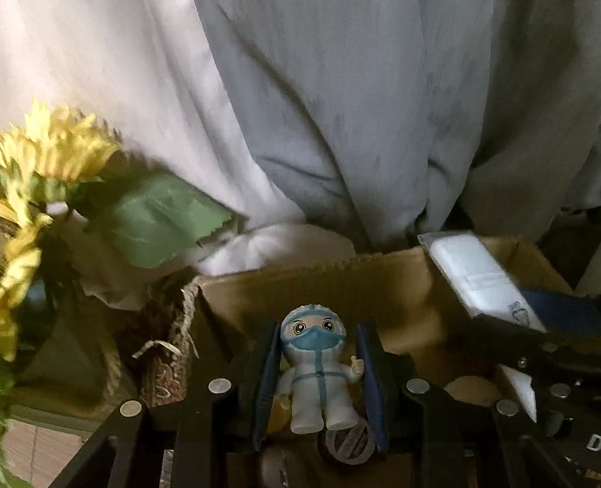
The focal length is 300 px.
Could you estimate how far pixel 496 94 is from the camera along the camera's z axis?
18.2 centimetres

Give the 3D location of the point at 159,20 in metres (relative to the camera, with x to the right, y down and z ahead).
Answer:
(-0.106, -0.164, 0.159)

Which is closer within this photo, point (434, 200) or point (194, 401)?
point (194, 401)

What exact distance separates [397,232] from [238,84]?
0.193 m

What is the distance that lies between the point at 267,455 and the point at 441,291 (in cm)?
17.8

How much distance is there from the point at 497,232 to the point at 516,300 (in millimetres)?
143

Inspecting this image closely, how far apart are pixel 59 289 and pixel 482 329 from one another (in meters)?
0.228

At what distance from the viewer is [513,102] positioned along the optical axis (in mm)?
173

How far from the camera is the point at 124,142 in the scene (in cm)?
18.0

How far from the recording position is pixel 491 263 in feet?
0.481

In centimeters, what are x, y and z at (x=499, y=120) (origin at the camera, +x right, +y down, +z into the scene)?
(16.1, -10.4, 19.4)

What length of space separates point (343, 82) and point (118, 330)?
325 millimetres

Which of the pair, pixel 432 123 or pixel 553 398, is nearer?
pixel 553 398

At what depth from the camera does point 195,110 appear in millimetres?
203

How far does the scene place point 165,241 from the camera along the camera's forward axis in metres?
0.182

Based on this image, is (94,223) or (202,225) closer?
(94,223)

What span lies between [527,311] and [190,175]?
0.236m

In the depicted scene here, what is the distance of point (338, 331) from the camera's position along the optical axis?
106mm

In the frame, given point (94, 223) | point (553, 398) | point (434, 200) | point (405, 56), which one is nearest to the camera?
point (553, 398)

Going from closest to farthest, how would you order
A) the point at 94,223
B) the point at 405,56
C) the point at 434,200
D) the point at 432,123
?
the point at 405,56, the point at 94,223, the point at 432,123, the point at 434,200

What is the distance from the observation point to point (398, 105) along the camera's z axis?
16.3cm

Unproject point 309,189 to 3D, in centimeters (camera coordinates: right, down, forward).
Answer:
(0.9, -5.7, 31.2)

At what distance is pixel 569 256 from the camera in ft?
0.922
